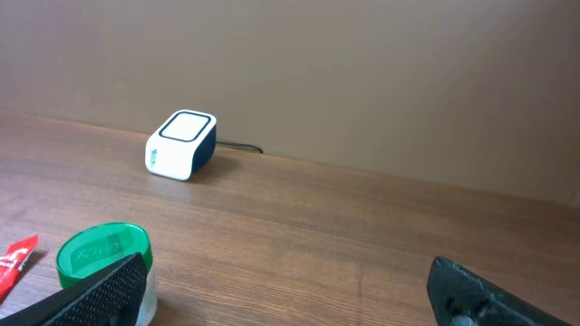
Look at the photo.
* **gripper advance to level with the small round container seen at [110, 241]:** 12 centimetres
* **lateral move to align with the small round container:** 14 centimetres to the left
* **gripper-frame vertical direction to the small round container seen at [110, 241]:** down
